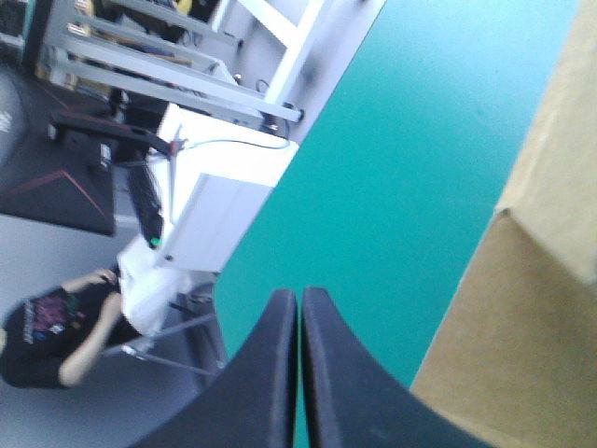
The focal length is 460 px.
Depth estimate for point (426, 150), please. 44.7 cm
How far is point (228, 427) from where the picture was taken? 6.2 cm
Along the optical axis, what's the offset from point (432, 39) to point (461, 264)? -8.2 cm
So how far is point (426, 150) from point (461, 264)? 11.8 cm
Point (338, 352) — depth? 8.5 cm
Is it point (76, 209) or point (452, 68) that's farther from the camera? point (76, 209)
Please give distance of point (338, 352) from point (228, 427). 2.8 cm
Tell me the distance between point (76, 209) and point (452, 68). 125.7 cm
